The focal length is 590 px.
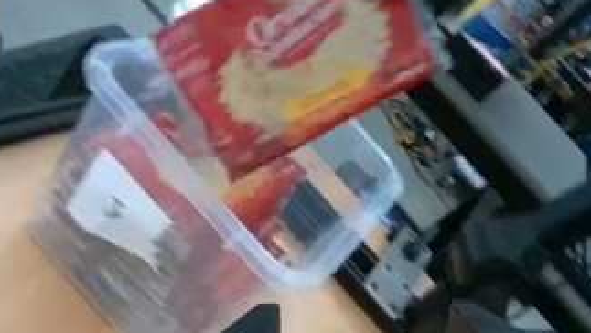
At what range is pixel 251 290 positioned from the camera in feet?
1.11

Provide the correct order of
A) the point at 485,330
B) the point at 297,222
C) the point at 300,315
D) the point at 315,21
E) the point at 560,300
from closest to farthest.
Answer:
the point at 485,330, the point at 315,21, the point at 300,315, the point at 297,222, the point at 560,300

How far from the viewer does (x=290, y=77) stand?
387 mm

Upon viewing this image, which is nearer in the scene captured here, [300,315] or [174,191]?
[174,191]

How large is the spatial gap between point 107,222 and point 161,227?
43 millimetres

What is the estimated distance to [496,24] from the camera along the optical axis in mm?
1152

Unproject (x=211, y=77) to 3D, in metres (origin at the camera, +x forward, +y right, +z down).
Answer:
(0.381, -0.053, -0.055)

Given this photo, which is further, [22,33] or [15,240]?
[22,33]

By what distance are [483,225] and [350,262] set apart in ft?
0.47

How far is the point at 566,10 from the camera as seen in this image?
80.0 centimetres

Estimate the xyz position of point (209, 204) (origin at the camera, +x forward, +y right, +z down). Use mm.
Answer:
(318, -46, 21)

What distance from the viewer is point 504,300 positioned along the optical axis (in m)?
0.59

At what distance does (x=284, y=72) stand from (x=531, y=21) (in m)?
0.87

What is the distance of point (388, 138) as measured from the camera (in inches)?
136.13

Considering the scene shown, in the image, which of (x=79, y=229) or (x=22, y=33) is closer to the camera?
(x=79, y=229)

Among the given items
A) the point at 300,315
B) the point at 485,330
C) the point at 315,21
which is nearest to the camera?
the point at 485,330

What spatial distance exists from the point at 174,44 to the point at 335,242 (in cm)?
15.8

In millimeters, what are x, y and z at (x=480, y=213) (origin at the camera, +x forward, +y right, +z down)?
(952, 300, 77)

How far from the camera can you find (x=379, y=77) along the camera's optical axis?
0.39m

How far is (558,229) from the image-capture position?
0.56 meters

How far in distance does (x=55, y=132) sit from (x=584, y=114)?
132.07 inches

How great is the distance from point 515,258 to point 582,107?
3.10m

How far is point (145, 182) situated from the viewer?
1.115 feet
